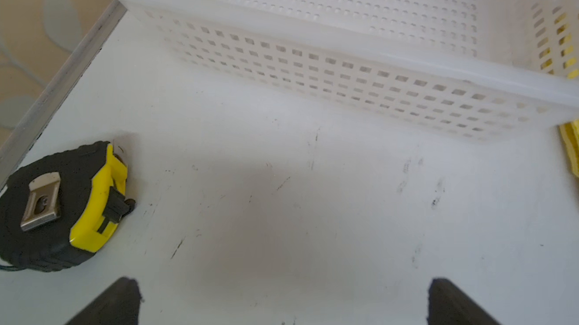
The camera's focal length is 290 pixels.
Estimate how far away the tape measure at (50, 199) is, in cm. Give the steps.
Physical span ≈ 7.1 cm
Opposite edges: (39, 159), (70, 267)
Span in pixels = √((70 - 39)² + (267 - 159)²) = 112 px
Depth = focal length × physical span / span in pixels = 290 × 7.1 / 112 = 18.4 cm
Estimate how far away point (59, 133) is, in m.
0.24
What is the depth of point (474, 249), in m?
0.20
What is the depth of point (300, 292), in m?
0.18
